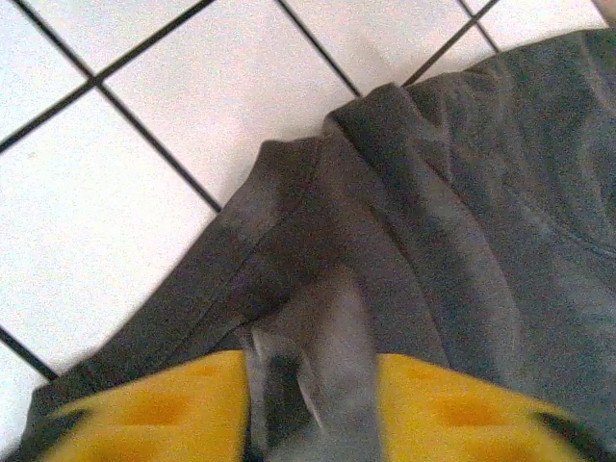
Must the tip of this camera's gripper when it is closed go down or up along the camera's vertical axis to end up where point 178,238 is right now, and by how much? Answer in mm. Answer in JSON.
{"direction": "up", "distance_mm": 32}

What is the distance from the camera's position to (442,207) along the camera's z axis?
0.20 m

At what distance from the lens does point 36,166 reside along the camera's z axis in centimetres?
16.3

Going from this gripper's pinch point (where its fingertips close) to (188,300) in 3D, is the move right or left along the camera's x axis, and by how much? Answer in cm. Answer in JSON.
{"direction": "left", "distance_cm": 5.6}

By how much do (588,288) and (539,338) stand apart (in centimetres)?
5.4

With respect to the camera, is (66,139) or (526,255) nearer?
(66,139)

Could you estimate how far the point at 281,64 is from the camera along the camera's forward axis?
0.652ft

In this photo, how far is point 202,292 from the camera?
0.18 metres

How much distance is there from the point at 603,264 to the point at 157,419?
0.30 metres

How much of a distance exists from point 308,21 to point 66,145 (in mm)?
137

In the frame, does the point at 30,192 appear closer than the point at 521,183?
Yes

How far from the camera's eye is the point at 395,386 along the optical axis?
79 millimetres

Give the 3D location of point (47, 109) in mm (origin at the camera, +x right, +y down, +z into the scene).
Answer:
(-113, -54, 165)

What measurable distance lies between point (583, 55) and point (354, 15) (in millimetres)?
175

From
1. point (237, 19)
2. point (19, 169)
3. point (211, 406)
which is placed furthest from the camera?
point (237, 19)

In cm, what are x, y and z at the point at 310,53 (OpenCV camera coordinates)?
(0.2, -9.7, 20.4)

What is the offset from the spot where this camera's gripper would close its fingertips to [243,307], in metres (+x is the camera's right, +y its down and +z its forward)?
(-0.031, 0.001, 0.088)

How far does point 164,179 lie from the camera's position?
17.8 cm

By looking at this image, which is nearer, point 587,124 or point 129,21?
point 129,21

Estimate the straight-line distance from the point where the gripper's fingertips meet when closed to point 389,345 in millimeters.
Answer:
118

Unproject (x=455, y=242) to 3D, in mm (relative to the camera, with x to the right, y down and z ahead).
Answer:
(82, 5, 209)

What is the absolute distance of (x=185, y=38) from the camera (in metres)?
0.18

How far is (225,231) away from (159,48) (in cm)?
9.3

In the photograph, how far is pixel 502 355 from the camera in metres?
0.23

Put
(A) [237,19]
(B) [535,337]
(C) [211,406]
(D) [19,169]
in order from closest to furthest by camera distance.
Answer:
(C) [211,406]
(D) [19,169]
(A) [237,19]
(B) [535,337]

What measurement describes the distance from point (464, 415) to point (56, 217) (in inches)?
6.76

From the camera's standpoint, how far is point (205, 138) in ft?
0.61
